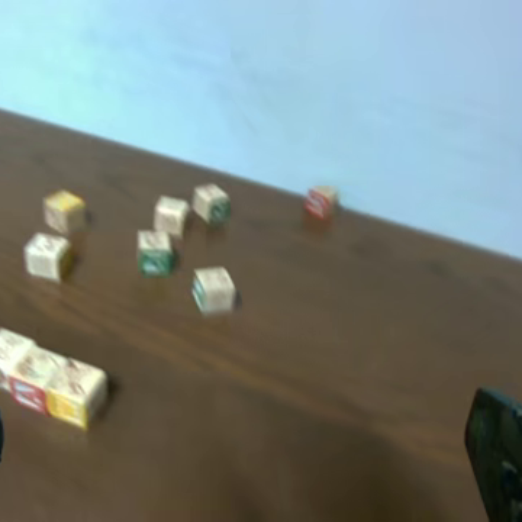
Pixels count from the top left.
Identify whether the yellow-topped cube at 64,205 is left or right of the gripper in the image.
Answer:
Left.
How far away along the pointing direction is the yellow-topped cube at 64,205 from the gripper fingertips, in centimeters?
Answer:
~40.2 centimeters.
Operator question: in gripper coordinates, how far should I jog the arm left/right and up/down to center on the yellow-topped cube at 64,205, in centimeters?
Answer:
Left by 17.3 centimeters; down by 8.3 centimeters.
